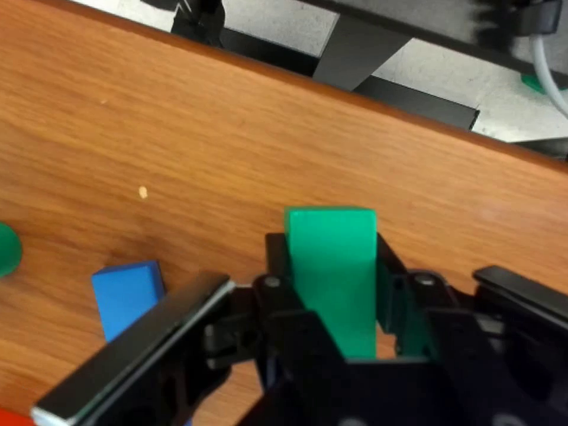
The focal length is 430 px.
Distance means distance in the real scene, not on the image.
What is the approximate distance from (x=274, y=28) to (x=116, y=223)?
858 mm

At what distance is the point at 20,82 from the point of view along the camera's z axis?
207 millimetres

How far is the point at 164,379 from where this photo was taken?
0.090 meters

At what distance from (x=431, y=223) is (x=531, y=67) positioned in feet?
0.292

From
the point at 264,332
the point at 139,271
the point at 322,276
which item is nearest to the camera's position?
the point at 264,332

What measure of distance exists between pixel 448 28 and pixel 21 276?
0.247 metres

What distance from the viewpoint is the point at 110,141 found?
0.690 feet

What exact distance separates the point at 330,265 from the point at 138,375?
7.8 cm

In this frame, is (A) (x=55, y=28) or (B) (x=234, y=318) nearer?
(B) (x=234, y=318)

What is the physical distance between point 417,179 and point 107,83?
0.512ft

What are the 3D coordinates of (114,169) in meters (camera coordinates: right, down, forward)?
(-0.085, -0.022, 0.212)

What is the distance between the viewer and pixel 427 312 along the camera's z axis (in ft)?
0.349

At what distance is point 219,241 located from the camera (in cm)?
21.6

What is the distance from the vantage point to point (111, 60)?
0.674 feet

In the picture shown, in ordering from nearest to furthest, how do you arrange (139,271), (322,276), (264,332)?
(264,332) → (322,276) → (139,271)

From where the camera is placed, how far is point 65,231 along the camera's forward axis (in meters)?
0.216

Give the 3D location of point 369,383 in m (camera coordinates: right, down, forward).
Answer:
(0.017, 0.034, 0.088)

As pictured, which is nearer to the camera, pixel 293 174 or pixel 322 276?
pixel 322 276

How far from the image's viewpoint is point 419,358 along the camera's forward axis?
9.8cm

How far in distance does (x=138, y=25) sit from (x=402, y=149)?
5.57 inches

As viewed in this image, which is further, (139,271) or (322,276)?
(139,271)

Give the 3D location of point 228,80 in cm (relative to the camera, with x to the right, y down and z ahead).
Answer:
(-2.7, -6.3, 20.6)

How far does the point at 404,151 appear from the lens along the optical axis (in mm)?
209
